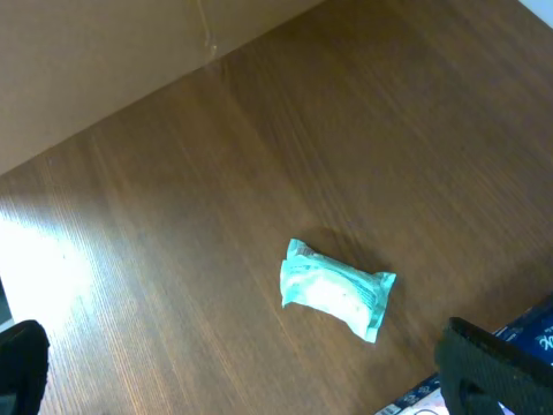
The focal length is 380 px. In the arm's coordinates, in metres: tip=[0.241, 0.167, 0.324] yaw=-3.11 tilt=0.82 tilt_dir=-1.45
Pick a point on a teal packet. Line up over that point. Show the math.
Teal packet: at (326, 286)
Spot straight below the gripper: (285, 347)
Offset right in the picture: about 0.045 m
Offset up in the picture: about 0.060 m
Picture right, in the arm's axes = (cos(yaw), sin(yaw)) = (cos(-3.11), sin(-3.11)) = (-1.000, -0.032)
Picture up, in the arm's axes = (-sin(yaw), cos(yaw)) = (0.032, -1.000)
Move = offset right * picture right + offset up * picture up = 0.045 * (-1.000, -0.032) + 0.060 * (0.032, -1.000) = (-0.043, -0.061) m
Goal = tip + move = (0.241, 0.167) + (-0.043, -0.061) = (0.198, 0.106) m
Distance to move = sqrt((-0.043)^2 + (-0.061)^2) = 0.075 m
Lined up before the move (within 0.02 m)? 0.075 >= 0.02, so no
